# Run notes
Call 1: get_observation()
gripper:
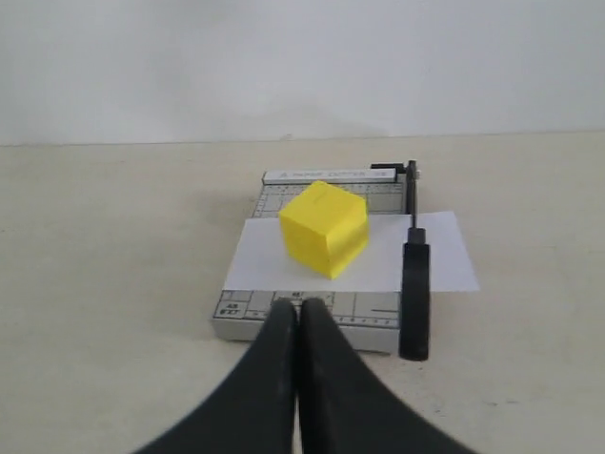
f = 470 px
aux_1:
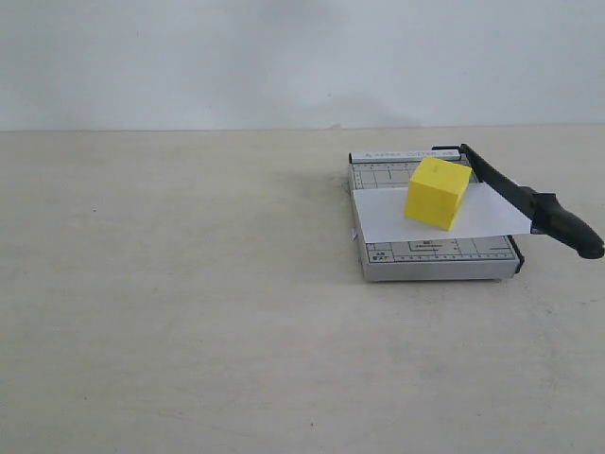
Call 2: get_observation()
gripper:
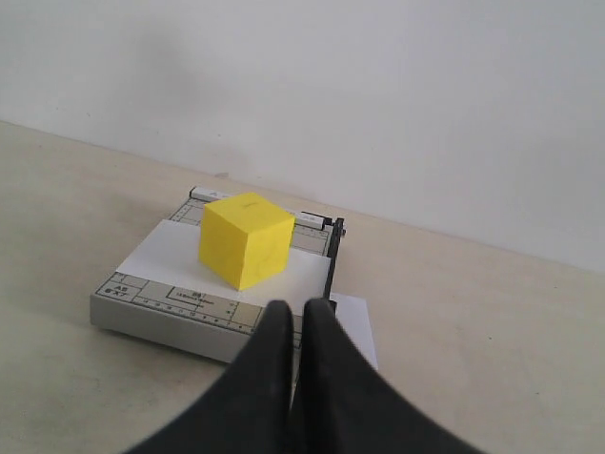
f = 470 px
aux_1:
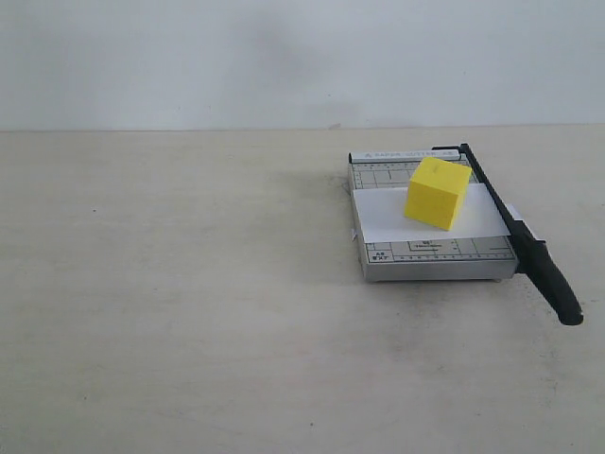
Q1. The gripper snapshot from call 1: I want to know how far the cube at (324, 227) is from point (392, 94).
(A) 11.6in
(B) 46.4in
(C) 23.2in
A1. A

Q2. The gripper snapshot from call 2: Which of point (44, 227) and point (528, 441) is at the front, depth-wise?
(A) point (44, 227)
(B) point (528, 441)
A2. B

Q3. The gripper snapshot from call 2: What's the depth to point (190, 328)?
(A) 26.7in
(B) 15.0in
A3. B

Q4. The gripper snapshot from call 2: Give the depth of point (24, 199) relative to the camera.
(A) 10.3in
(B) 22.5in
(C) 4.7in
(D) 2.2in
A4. B

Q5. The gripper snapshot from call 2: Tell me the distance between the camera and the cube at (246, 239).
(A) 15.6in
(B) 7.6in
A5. A

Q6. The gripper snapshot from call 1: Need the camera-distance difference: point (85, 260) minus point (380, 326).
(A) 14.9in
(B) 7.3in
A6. B

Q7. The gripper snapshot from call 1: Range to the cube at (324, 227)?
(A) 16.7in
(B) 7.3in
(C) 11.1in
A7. A

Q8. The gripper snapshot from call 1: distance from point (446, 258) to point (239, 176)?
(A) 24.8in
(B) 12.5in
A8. B

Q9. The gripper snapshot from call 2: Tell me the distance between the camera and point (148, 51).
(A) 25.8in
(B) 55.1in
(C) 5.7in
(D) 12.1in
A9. A

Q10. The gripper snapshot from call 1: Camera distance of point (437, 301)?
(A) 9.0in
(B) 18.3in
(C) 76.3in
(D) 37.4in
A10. B

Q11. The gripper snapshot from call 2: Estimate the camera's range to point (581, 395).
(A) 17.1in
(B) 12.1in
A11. A

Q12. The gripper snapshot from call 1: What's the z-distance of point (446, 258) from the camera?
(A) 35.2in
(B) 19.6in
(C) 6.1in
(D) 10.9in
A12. B

